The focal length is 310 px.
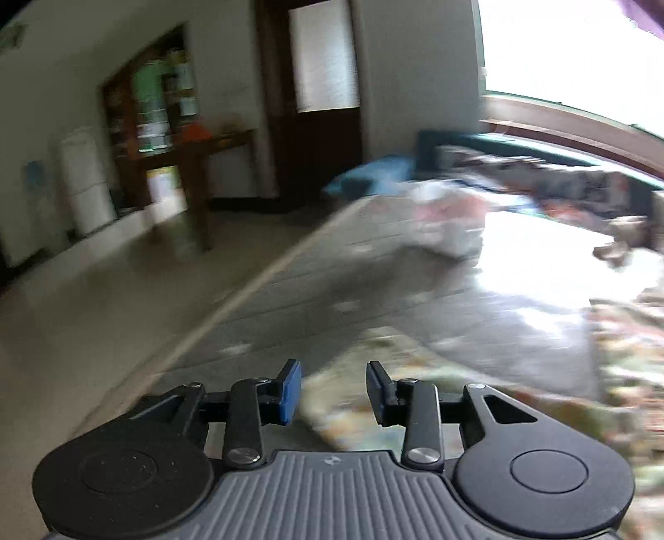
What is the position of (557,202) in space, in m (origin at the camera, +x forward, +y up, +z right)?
(1.231, 0.459, 1.140)

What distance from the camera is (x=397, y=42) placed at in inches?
55.32

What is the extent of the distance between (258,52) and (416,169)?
156.0 centimetres

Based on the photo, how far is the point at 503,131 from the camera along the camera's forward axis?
5.075 ft

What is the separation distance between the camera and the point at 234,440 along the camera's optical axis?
0.066 metres

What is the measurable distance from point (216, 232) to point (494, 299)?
8.024ft

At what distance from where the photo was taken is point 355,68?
162.0cm

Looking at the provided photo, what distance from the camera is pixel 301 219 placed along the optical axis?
2.374m

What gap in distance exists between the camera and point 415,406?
86 millimetres

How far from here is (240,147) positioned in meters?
2.335

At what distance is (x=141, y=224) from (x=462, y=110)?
10.808 feet

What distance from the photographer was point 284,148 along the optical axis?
91.13 inches

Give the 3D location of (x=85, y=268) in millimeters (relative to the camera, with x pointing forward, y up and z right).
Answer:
(2238, 234, -2394)

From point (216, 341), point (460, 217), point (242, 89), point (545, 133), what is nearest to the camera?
point (216, 341)

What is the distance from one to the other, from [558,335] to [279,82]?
2593mm

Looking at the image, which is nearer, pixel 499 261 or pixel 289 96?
pixel 499 261

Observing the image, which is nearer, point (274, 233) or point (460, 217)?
point (460, 217)

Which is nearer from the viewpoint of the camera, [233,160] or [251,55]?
[251,55]

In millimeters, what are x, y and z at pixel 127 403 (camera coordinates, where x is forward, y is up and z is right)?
(209, -95, -179)

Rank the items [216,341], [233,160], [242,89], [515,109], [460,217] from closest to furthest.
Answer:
[216,341] < [460,217] < [515,109] < [242,89] < [233,160]

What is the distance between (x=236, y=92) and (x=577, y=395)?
2.753 metres

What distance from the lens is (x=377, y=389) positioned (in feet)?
0.370

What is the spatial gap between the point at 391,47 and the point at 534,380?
202.2 centimetres
